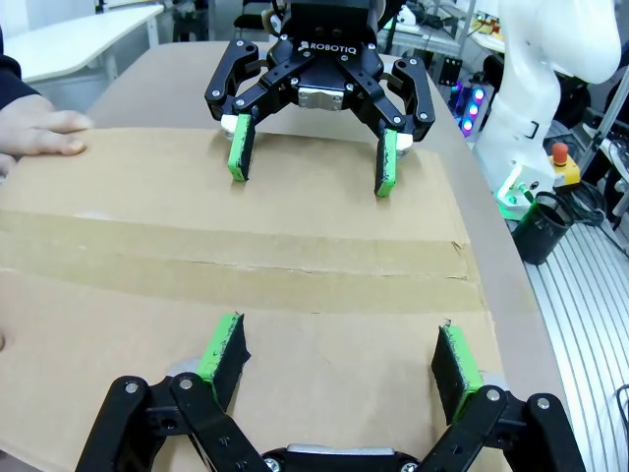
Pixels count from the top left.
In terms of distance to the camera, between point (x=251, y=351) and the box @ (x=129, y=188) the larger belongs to the box @ (x=129, y=188).
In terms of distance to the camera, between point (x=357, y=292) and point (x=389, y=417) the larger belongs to point (x=357, y=292).
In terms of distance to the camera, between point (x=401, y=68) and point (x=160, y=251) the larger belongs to point (x=401, y=68).
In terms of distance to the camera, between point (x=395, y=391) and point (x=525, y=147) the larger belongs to point (x=525, y=147).
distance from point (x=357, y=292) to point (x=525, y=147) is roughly 51.8 centimetres
